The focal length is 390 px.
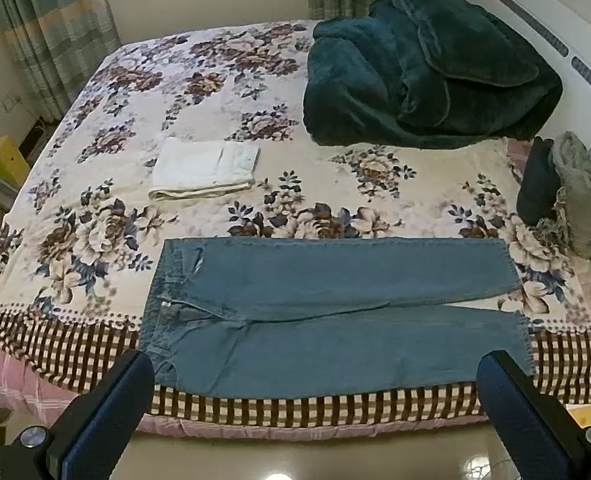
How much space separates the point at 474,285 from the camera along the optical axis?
0.801 m

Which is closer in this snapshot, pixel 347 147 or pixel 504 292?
pixel 504 292

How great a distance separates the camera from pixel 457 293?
2.605 ft

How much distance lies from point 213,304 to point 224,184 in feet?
1.129

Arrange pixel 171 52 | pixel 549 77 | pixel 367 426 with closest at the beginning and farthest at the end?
pixel 367 426 < pixel 549 77 < pixel 171 52

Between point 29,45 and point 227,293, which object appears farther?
point 29,45

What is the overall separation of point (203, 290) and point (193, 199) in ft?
0.943

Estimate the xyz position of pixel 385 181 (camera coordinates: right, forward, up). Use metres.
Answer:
(0.242, 1.011, 0.159)

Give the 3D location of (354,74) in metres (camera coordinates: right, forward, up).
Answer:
(0.168, 1.048, 0.486)

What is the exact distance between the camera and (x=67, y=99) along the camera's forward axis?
2.085 metres

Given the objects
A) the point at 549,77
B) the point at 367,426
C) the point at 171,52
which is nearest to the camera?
the point at 367,426

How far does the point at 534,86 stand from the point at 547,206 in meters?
0.426

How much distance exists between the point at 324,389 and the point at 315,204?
0.470m

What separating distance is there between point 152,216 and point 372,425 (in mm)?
743

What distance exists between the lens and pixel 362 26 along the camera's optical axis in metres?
1.193

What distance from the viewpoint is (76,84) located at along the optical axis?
80.00 inches

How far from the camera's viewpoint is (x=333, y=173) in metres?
1.042

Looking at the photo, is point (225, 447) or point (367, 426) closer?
point (367, 426)

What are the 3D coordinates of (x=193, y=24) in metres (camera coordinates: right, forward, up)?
(-0.590, 1.881, 1.219)

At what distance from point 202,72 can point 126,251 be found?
0.872 meters

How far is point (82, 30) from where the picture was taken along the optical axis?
1762 mm

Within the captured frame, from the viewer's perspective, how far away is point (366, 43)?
1121 mm

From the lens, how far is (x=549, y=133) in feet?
3.425
